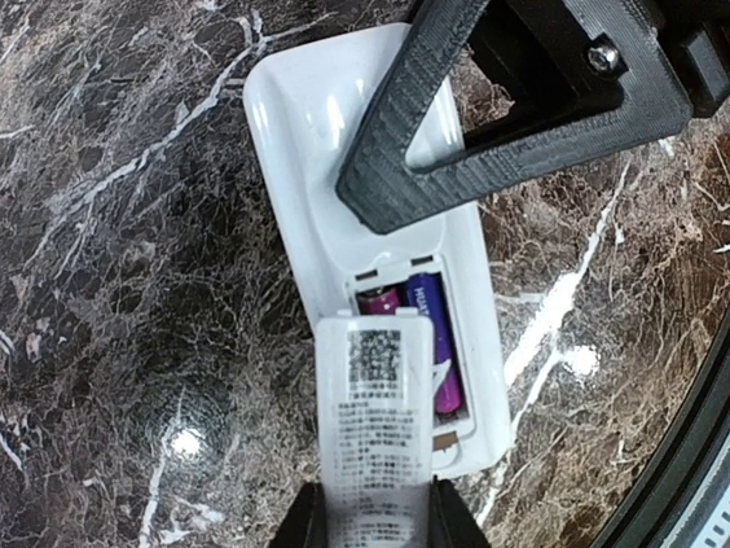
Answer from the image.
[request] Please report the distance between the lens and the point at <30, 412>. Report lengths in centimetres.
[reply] 19.8 cm
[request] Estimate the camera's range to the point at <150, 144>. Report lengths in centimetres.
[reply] 21.4 cm
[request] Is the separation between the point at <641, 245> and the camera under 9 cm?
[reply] no
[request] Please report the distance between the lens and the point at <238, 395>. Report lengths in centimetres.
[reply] 20.7 cm
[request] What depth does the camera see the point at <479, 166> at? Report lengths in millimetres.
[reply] 88 mm
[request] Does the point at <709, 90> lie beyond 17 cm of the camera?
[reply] no
